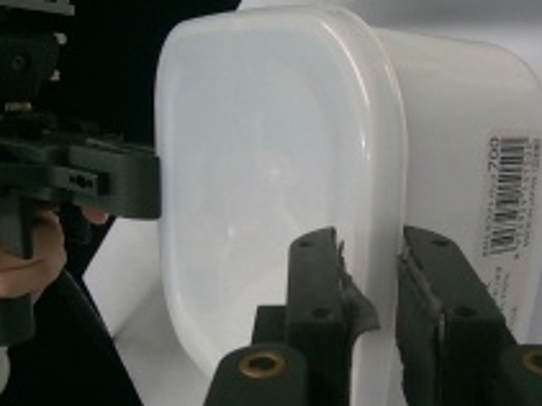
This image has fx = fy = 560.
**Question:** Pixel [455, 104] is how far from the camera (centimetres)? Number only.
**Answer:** 12.9

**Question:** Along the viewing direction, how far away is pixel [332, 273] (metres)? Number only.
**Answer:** 0.090

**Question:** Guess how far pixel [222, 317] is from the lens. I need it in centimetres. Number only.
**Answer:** 20.0

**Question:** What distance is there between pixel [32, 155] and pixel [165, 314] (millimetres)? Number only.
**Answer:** 184

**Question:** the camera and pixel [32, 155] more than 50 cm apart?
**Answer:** no

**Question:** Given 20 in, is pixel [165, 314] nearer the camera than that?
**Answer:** yes

